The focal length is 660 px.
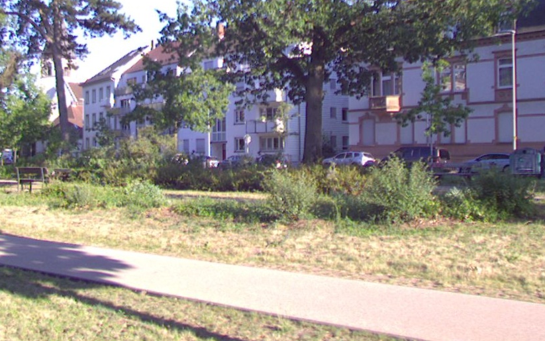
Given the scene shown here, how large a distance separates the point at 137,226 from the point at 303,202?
344 centimetres

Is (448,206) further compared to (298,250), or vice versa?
(448,206)

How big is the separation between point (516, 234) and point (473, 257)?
1.71 m

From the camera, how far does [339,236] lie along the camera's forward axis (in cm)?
1073

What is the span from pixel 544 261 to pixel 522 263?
0.87ft

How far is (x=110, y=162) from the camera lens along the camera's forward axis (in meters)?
37.6

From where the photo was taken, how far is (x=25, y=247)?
10.4m

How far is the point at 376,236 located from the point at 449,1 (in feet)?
73.6

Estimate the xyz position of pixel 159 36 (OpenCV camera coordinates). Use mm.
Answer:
(-9617, -11078, 55341)

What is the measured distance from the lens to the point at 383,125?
176ft

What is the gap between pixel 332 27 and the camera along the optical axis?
3437 cm

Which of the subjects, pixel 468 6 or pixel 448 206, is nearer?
pixel 448 206

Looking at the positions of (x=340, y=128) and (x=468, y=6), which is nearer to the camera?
(x=468, y=6)

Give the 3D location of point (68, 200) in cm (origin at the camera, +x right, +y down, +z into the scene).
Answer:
(-463, 67, 1467)

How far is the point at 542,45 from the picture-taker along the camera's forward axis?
45.6m

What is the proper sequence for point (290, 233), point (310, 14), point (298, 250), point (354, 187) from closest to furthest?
point (298, 250), point (290, 233), point (354, 187), point (310, 14)

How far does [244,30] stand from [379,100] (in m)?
19.2

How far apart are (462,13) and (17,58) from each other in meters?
31.1

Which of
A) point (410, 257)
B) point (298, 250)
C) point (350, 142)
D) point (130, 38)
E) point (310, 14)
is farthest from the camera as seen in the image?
point (350, 142)

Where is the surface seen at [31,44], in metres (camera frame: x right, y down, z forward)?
(-18.93, -9.63, 50.21)

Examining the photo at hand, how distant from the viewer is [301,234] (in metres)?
11.1

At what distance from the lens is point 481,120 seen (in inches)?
1913

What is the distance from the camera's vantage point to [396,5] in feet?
101
